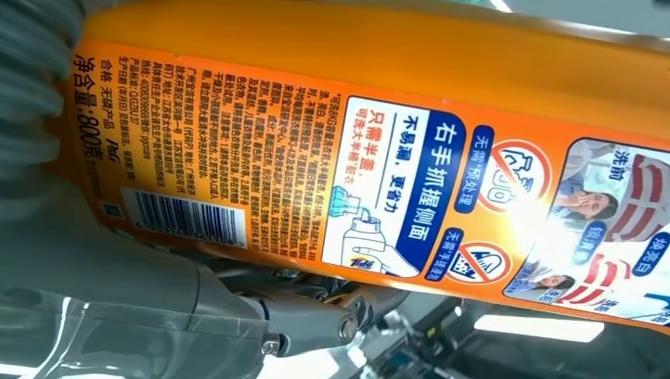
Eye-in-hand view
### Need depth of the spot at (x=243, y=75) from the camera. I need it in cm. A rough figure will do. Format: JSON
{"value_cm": 8}

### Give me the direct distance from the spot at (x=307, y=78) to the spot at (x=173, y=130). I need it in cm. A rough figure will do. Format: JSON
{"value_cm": 3}

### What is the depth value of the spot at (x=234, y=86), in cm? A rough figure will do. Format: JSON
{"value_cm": 8}

